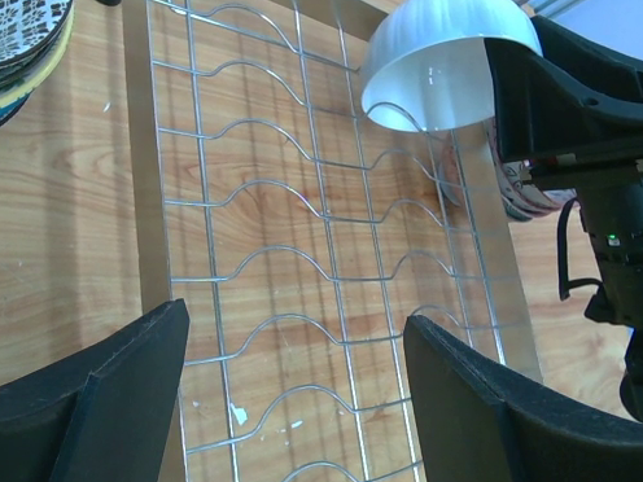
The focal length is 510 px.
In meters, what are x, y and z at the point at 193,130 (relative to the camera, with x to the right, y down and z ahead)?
(-0.081, -0.070, 0.320)

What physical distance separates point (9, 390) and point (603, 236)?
32.6 centimetres

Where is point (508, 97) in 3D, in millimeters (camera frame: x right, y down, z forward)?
(116, -89, 321)

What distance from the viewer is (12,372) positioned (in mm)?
217

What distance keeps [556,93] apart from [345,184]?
0.525 ft

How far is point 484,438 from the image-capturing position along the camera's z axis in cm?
8.5

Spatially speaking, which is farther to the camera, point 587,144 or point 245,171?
point 245,171

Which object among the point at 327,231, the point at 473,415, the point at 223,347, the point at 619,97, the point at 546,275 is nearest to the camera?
the point at 473,415

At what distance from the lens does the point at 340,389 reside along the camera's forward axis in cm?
34.0

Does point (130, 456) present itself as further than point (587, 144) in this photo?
No

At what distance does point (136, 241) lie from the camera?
0.865ft

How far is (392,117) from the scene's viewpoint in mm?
383

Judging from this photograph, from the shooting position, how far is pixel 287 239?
1.134 ft

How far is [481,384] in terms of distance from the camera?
92 mm

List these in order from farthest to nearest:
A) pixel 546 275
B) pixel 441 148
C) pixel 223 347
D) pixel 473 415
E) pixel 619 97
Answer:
pixel 546 275
pixel 441 148
pixel 619 97
pixel 223 347
pixel 473 415

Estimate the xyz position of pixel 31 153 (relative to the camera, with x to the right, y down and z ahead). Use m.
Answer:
(-0.147, -0.044, 0.249)

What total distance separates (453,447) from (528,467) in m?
0.03

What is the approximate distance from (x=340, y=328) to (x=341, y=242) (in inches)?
2.56

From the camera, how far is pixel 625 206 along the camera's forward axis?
0.985 ft

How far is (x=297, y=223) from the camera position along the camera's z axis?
35.6cm

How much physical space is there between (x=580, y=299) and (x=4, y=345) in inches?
24.22

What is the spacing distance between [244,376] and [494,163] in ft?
0.88

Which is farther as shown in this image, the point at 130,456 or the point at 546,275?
the point at 546,275
